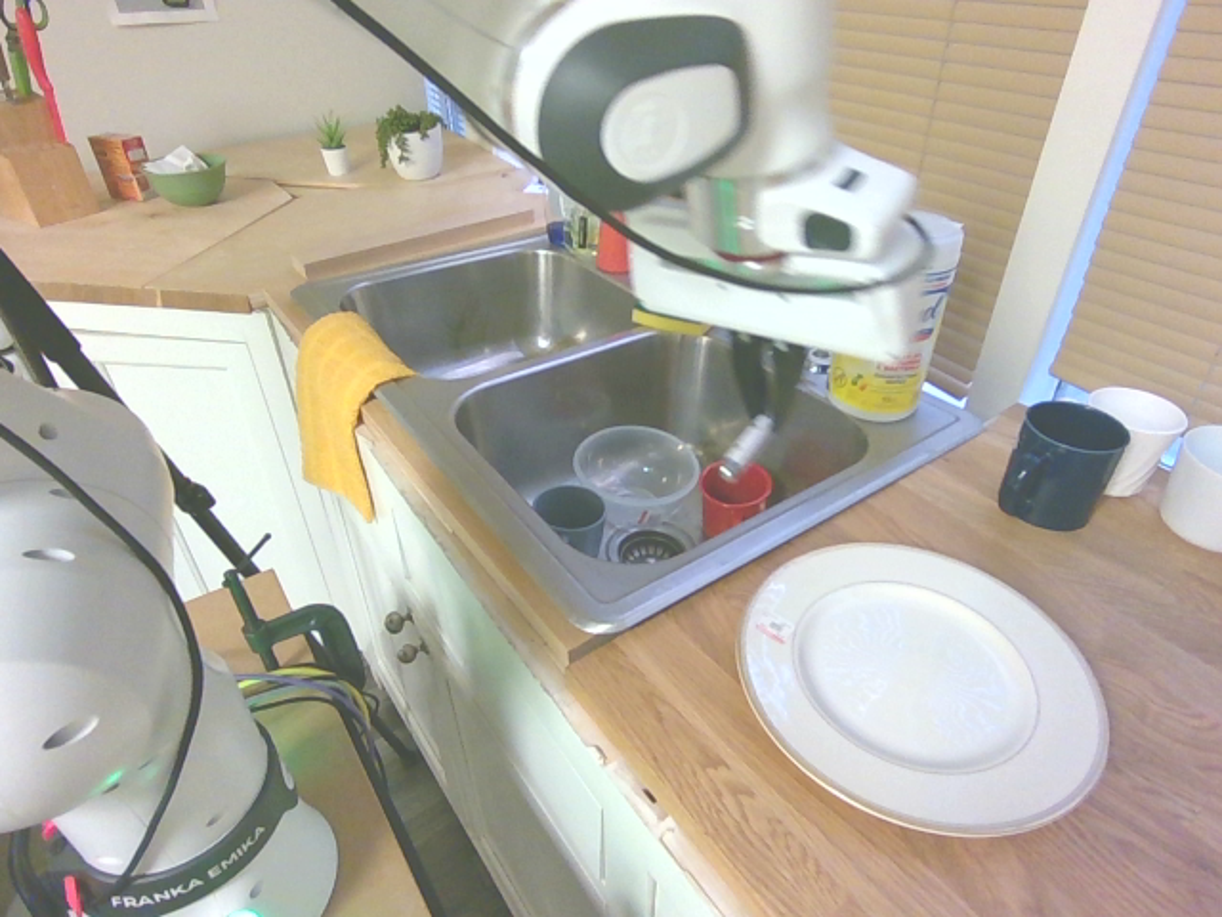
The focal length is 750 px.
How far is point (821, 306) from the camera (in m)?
0.460
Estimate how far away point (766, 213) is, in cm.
41.2
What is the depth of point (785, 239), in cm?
42.1
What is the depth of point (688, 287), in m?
0.516
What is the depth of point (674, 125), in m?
0.341
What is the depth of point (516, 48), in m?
0.355
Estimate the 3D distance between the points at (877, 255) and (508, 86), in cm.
21.2
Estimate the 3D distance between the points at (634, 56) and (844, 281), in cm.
19.0
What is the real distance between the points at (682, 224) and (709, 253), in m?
0.025
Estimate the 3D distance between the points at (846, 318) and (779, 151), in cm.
11.1
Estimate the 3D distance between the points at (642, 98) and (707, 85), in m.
0.032
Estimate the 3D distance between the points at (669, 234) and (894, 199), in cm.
14.7
